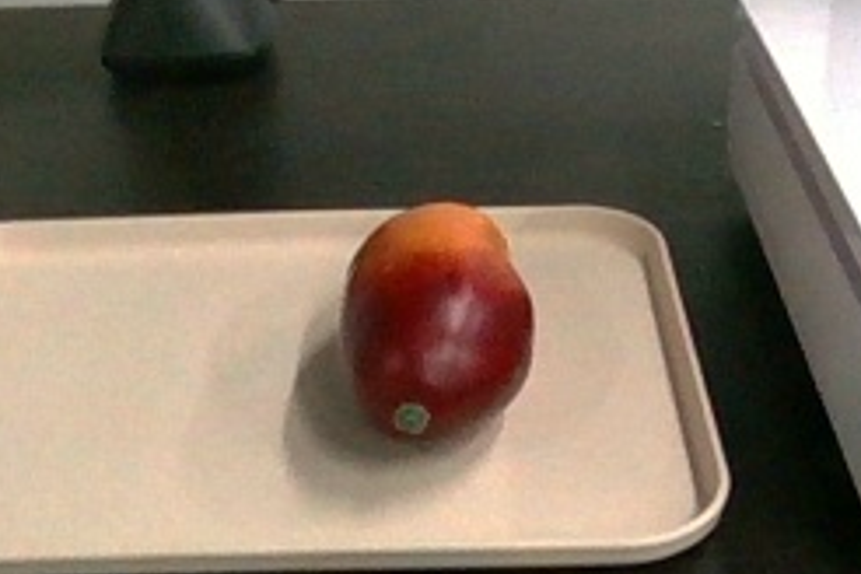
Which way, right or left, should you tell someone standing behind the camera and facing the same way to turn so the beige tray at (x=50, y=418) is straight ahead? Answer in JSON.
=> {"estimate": "left"}
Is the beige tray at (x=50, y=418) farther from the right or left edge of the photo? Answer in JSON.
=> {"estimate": "right"}
